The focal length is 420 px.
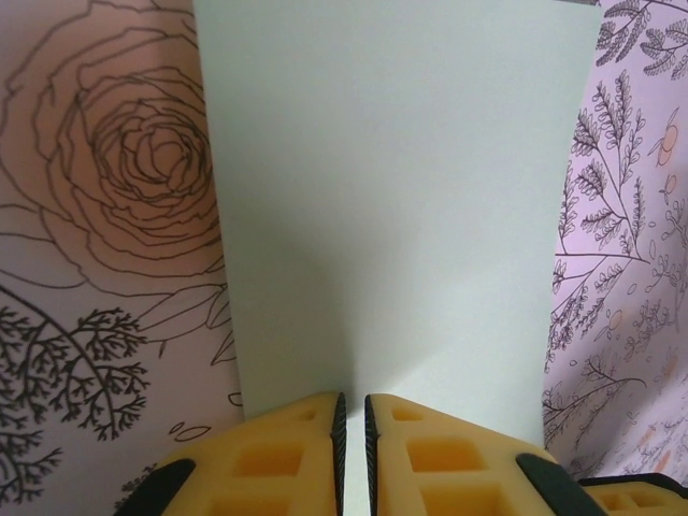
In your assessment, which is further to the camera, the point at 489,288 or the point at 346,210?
the point at 489,288

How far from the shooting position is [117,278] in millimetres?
62

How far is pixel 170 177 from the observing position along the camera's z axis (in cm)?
6.2

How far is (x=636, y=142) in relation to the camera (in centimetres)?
13.2

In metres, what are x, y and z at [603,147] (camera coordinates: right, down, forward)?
(0.075, -0.033, 0.122)

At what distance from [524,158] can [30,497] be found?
119mm

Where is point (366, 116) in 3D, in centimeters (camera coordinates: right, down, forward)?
(0.3, -2.6, 7.7)

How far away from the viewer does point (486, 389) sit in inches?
5.04

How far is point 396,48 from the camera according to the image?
7.6 centimetres

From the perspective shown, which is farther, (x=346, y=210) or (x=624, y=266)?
(x=624, y=266)

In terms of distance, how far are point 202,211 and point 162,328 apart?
20 millimetres

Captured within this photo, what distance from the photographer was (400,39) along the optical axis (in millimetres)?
76

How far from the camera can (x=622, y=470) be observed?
235 millimetres

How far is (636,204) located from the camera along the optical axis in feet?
0.48

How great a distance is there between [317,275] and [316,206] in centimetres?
1.4

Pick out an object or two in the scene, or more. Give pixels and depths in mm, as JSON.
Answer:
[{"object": "sheet", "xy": [398, 194], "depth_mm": 86}, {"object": "tabletop", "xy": [97, 161], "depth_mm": 56}]

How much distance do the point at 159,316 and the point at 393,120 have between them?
0.06 meters

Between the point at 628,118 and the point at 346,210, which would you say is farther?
the point at 628,118
